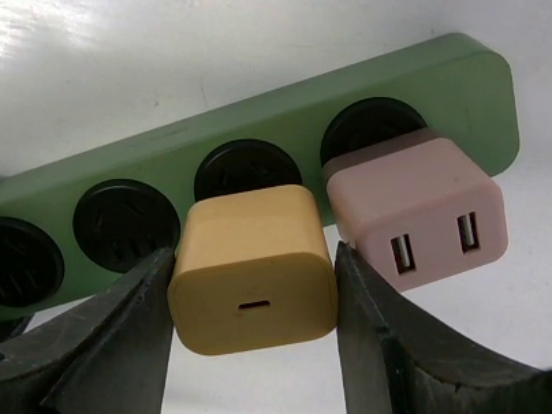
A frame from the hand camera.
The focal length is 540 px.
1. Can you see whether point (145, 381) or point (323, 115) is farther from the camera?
point (323, 115)
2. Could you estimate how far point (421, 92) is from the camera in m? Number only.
0.165
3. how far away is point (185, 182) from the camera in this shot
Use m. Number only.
0.179
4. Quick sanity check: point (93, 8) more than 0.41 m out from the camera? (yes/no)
No
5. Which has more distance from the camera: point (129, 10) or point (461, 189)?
point (129, 10)
